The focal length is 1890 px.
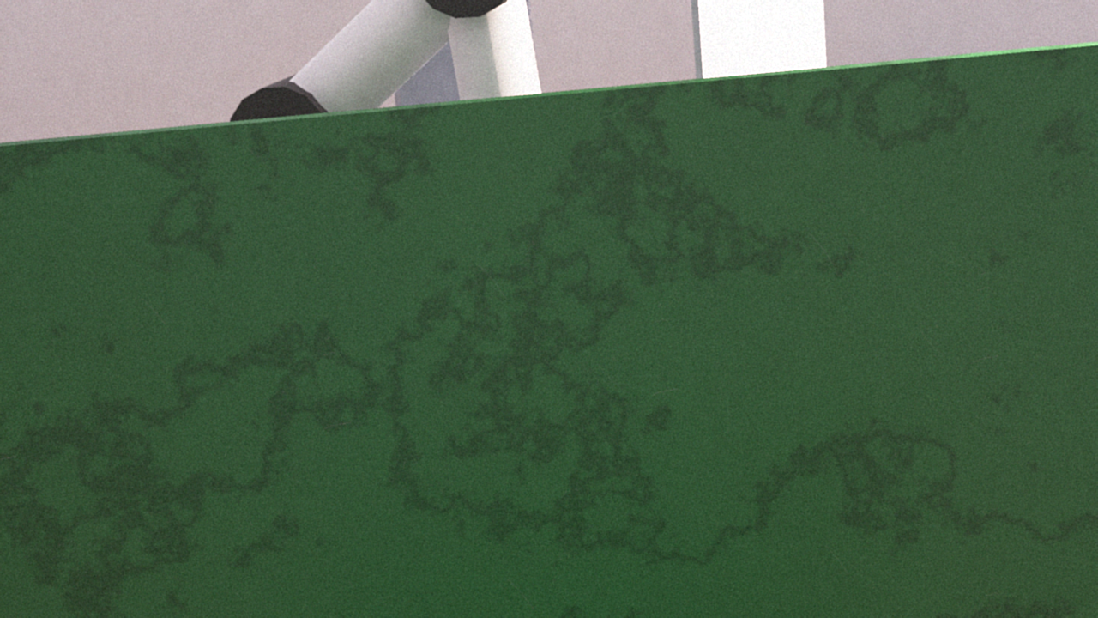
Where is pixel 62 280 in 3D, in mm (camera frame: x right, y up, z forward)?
(-349, 21, 1351)

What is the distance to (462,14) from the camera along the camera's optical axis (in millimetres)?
1653

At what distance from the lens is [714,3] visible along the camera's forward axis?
1.692 metres

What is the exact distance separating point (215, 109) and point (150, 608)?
3.848 m

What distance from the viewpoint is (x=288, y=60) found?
5.135 meters

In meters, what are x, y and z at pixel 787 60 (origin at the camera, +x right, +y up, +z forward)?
(0.229, 0.238, 1.807)

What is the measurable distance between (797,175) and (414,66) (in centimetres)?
46.9

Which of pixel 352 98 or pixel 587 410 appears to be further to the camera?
pixel 352 98

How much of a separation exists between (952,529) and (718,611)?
191 millimetres

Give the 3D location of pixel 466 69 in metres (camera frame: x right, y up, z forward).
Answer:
(-0.074, 0.214, 1.686)

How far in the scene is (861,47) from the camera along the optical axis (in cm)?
537.0

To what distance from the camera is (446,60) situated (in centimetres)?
195.3

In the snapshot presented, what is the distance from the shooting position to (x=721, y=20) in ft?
5.589

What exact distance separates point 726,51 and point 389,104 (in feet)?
11.665

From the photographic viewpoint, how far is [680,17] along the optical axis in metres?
5.273

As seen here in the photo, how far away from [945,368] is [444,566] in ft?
1.332

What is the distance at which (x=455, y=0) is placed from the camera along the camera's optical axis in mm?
1651

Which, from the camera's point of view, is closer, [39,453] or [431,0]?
[39,453]

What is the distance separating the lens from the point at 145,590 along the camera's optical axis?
1408 mm

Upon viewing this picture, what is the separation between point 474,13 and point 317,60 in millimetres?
167

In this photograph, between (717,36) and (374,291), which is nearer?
(374,291)
